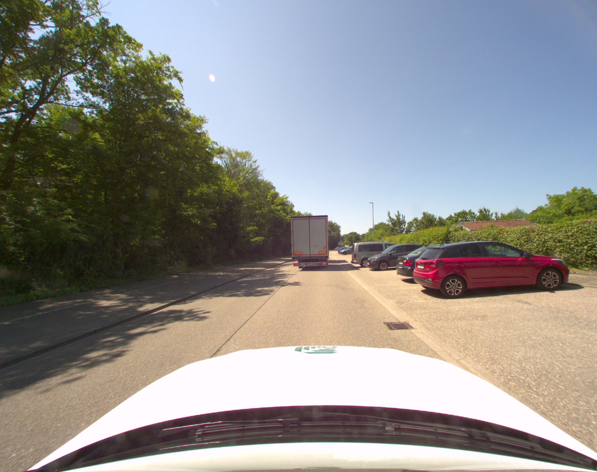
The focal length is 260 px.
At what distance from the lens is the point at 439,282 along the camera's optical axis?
6.86 m

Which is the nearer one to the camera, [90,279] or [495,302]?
[495,302]

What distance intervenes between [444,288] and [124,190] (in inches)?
614

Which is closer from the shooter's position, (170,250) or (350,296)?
(350,296)

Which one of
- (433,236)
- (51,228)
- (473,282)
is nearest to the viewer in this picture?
(473,282)

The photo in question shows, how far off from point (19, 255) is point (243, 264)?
1797 centimetres

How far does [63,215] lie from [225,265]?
14.8 metres

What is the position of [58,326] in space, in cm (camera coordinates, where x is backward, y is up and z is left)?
(-581, -192, 513)

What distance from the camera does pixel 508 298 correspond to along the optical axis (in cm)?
617

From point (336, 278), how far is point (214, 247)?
19412 millimetres

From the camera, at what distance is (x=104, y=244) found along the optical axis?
13.2 m

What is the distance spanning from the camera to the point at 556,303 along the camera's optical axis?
17.4 feet

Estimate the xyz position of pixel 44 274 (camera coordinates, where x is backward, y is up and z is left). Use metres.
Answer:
(-10.73, -1.50, 9.92)

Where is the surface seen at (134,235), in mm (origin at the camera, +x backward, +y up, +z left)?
(-14254, 26, 8602)

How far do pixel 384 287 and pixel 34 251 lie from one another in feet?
44.0

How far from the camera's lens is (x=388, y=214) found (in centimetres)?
4097

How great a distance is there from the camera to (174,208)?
20537mm

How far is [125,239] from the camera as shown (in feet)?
44.9

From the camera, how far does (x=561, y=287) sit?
662 centimetres

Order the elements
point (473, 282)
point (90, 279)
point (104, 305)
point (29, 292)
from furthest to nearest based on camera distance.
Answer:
point (90, 279) > point (29, 292) > point (104, 305) > point (473, 282)

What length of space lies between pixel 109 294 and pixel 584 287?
47.8ft

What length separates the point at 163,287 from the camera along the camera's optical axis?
1126 cm

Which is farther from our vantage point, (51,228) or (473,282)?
(51,228)
